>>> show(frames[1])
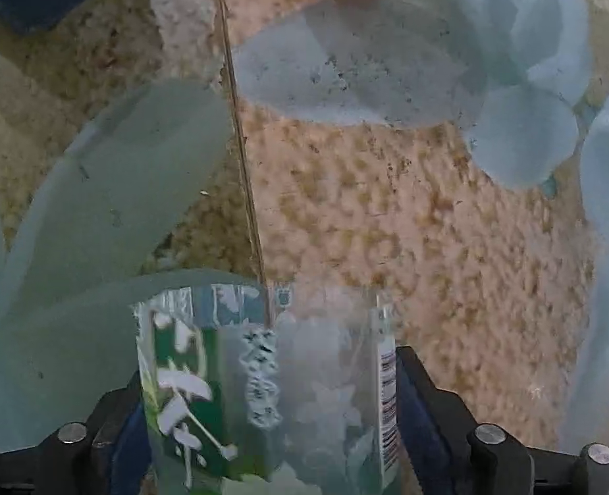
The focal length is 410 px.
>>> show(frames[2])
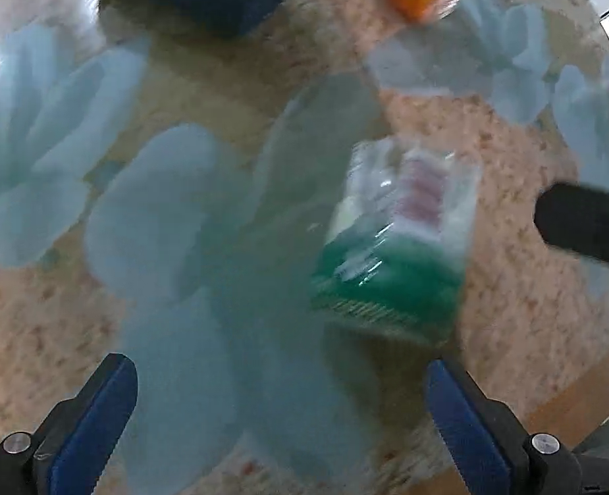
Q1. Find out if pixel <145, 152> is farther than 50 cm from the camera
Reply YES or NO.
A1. NO

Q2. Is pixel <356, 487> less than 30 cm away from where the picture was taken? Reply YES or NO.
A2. YES

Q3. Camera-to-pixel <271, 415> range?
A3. 18.9 cm

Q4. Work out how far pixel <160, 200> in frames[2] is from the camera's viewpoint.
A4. 18.9 cm

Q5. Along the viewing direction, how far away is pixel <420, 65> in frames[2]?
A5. 23.1 cm

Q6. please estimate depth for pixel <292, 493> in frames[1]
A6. 6.5 cm

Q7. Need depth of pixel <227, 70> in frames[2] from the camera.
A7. 20.4 cm

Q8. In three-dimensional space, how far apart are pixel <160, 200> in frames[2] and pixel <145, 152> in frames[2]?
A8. 2.7 cm

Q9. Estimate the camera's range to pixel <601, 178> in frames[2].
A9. 26.1 cm

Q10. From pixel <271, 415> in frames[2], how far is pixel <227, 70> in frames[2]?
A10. 18.3 cm

